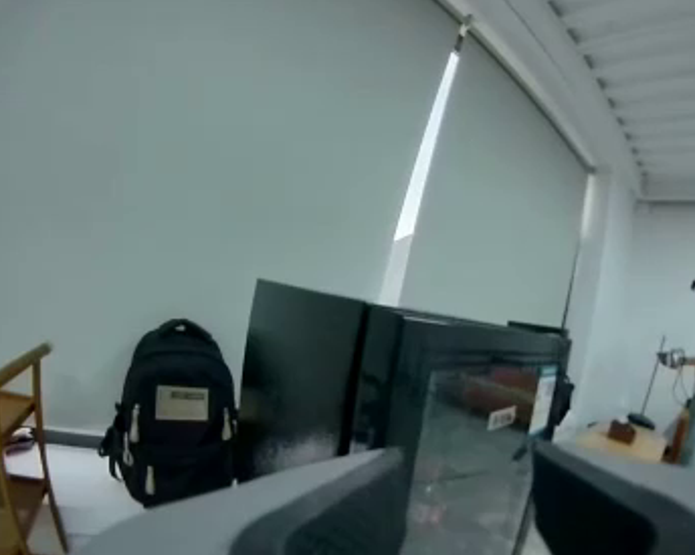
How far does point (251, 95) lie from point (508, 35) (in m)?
1.367

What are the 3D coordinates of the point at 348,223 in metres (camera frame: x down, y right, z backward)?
(-0.199, 0.000, -1.137)

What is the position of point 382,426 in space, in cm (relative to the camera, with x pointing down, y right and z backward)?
(11.1, 2.1, -21.3)

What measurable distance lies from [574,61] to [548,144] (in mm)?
579

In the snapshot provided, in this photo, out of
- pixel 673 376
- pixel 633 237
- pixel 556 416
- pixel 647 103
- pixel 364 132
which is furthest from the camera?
pixel 633 237

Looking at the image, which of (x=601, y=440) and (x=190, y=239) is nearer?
(x=190, y=239)

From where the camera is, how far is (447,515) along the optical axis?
10.35 inches

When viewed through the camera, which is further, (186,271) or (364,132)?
(364,132)

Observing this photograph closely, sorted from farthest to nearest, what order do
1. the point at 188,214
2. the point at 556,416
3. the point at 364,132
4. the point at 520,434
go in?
the point at 364,132
the point at 188,214
the point at 556,416
the point at 520,434

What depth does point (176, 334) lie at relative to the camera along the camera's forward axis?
33.87 inches

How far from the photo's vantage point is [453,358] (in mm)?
243

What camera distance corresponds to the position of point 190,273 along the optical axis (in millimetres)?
915

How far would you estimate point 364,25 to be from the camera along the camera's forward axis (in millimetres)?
1082

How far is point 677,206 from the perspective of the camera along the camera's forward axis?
6.136 ft

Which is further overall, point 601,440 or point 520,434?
point 601,440

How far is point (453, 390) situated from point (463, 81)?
158.4cm

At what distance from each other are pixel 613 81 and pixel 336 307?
2478 millimetres

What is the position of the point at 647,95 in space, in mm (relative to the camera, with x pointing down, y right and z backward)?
(-1380, 1933, -1276)

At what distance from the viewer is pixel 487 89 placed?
138.4cm

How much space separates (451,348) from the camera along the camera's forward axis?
240mm

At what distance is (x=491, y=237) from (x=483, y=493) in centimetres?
139.9

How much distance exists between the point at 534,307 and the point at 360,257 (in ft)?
4.193

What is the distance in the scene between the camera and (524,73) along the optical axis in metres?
1.410
